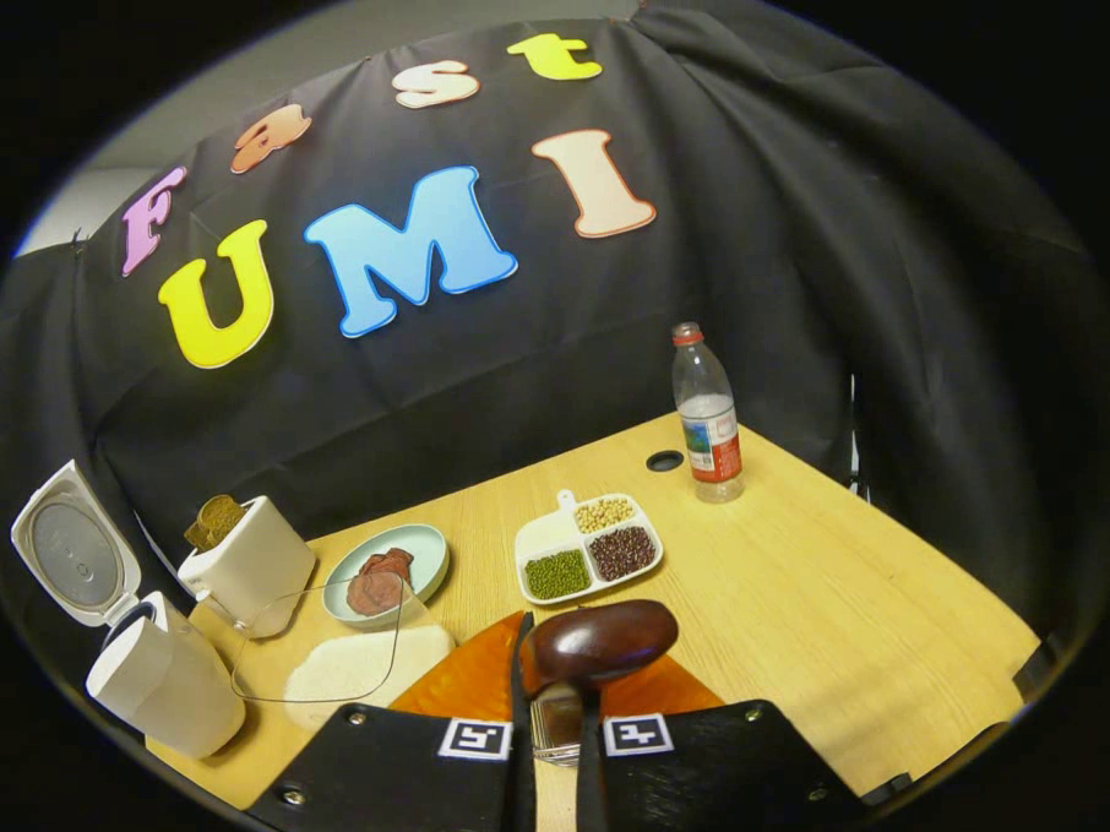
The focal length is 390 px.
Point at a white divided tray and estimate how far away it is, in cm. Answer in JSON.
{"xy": [551, 534], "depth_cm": 45.9}
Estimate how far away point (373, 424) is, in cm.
70.4
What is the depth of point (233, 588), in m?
0.366
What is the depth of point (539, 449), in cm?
76.0
